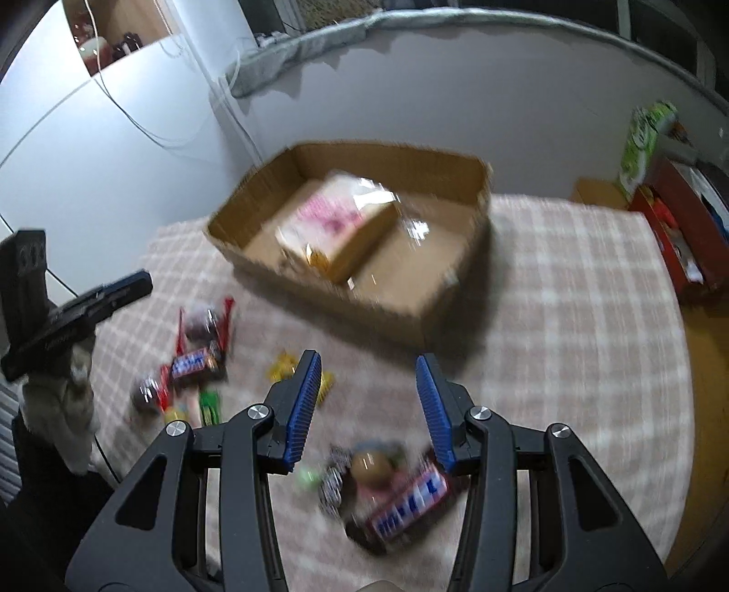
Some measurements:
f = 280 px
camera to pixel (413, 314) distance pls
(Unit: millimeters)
Depth: 150 millimeters.
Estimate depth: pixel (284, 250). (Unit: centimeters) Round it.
About 25 centimeters from the camera.
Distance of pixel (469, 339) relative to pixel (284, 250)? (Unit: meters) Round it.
Estimated: 0.18 meters.
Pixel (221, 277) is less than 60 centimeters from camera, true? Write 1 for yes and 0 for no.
1
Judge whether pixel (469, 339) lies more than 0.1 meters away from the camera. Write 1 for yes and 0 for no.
1
